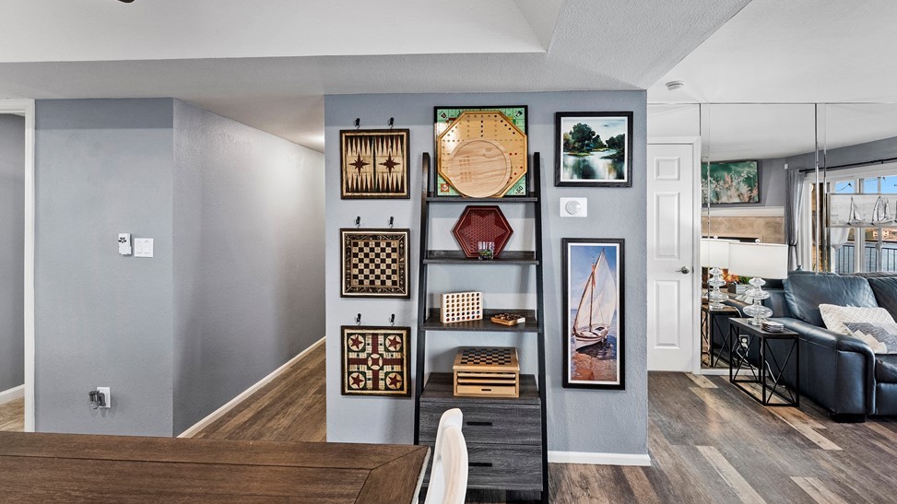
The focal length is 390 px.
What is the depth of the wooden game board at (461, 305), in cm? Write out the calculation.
Edges: (440, 307), (483, 307)
True span ≈ 23.6 cm
Span in pixels = 483 - 440 = 43 px
Distance = focal length × true span / span in pixels = 390 × 23.6 / 43 = 214.0 cm
